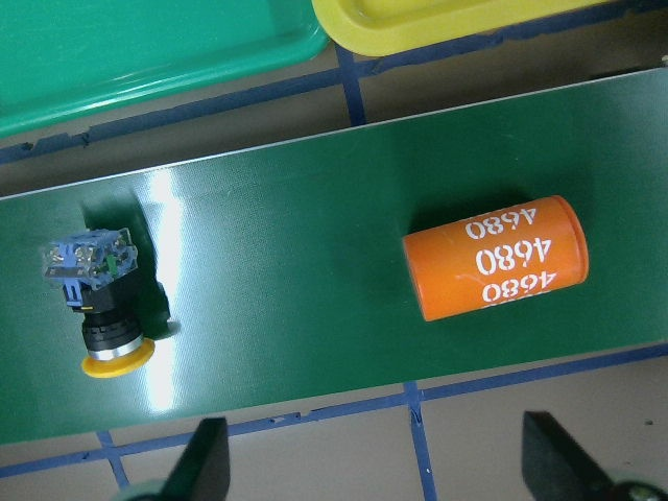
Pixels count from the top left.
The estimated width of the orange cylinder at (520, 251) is 4.5 centimeters.
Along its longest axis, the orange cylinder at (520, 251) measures 8.4 centimeters.
